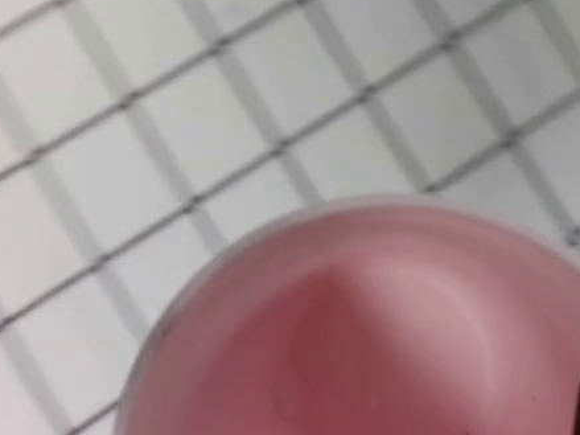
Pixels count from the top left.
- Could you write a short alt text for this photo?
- A blurry close-up of a round pinkish-red object with a pale rim, in front of a wire grid.
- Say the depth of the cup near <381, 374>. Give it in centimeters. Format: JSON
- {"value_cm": 16.2}
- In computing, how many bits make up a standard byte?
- Eight bits
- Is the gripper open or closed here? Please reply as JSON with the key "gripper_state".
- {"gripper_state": "can't tell"}
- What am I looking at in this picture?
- It's a blurry close view of a round, pinkish-red, cup-like object with a pale rim, next to a grid of dark and light grey lines over a whitish surface.
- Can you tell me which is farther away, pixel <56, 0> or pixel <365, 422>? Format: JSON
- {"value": "pixel <56, 0>"}
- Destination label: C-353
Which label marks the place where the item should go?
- C-353
